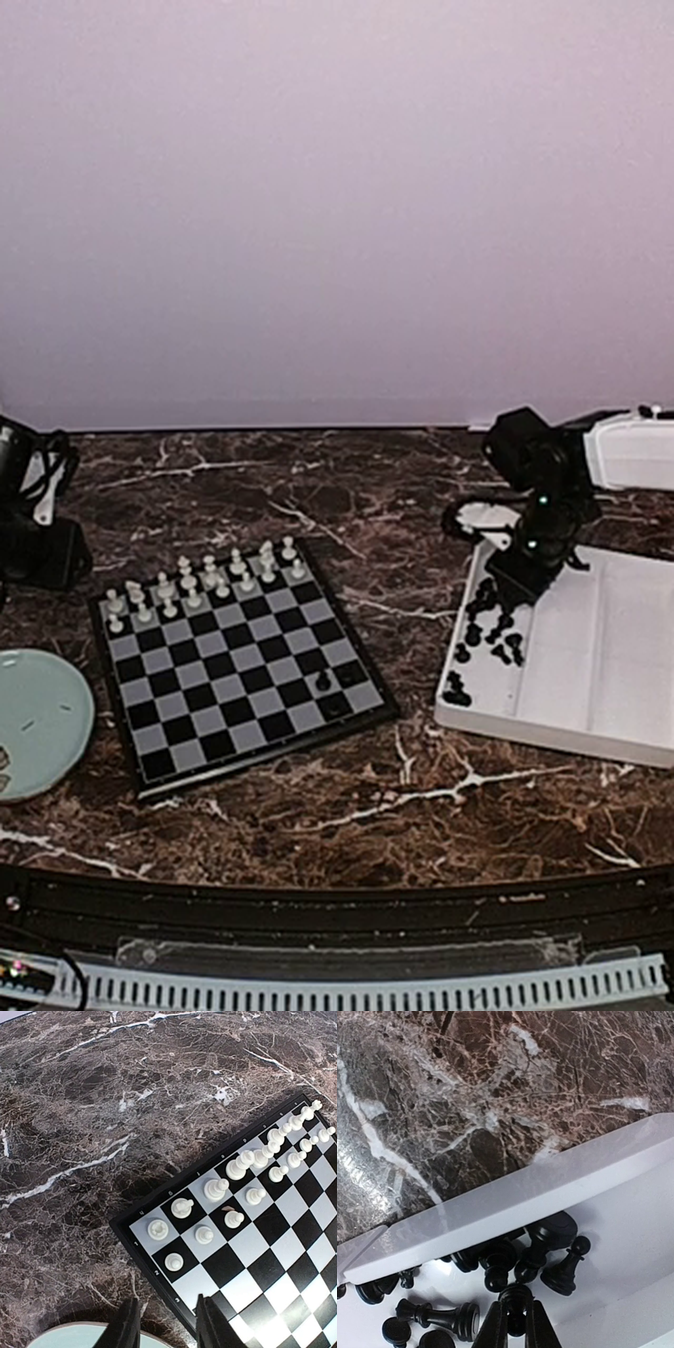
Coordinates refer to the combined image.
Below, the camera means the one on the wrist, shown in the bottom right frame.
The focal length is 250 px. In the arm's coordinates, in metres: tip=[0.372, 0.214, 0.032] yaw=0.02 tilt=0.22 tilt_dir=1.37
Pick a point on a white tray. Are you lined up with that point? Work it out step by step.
White tray: pixel (580, 1181)
Going straight down, the gripper lands at: (516, 1311)
Error right in the picture ≈ 0.013 m
Error up in the picture ≈ 0.060 m
Picture right, in the arm's axes = (cos(yaw), sin(yaw)) = (cos(0.02), sin(0.02)) = (1.000, 0.020)
Picture up, in the arm's axes = (-sin(yaw), cos(yaw)) = (-0.020, 1.000)
Move = error right * picture right + error up * picture up = 0.013 * (1.000, 0.020) + 0.060 * (-0.020, 1.000) = (0.012, 0.060) m
Goal = tip + move = (0.372, 0.214) + (0.012, 0.060) = (0.384, 0.274) m
Distance to move = sqrt(0.012^2 + 0.060^2) = 0.061 m
Lined up (within 0.02 m)? 0.061 >= 0.02, so no
